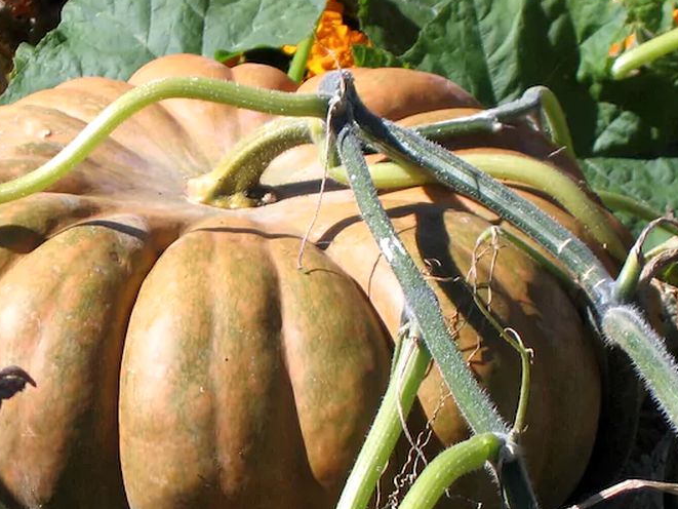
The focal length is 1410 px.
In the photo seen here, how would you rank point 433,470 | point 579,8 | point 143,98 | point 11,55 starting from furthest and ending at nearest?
point 11,55 → point 579,8 → point 143,98 → point 433,470

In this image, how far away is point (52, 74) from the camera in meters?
3.43

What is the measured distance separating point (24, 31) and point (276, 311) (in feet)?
7.12

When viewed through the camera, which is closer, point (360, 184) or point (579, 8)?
point (360, 184)

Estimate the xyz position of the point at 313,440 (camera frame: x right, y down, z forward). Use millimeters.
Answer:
(-41, 302, 2282)

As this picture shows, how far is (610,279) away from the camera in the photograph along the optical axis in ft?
8.00

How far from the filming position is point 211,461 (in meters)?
2.24

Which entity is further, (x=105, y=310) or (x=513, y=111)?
(x=513, y=111)

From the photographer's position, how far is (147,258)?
7.93 ft

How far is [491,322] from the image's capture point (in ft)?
7.80

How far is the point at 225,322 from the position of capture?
2285 mm

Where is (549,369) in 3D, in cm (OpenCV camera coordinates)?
(36, 20, 246)

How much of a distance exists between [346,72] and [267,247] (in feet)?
1.08

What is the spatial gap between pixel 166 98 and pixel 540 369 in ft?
2.60

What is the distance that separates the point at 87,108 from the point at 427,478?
1.20 m

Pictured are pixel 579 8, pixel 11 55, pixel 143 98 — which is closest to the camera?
pixel 143 98

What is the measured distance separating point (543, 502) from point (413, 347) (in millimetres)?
515

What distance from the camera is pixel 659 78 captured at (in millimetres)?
3566

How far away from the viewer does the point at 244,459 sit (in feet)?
7.37

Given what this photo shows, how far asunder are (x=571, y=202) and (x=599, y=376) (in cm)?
32

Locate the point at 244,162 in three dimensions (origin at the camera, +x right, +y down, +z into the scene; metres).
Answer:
(-0.17, -0.17, 2.60)

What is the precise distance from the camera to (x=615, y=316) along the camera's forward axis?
2383 millimetres

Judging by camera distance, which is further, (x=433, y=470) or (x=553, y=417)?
(x=553, y=417)
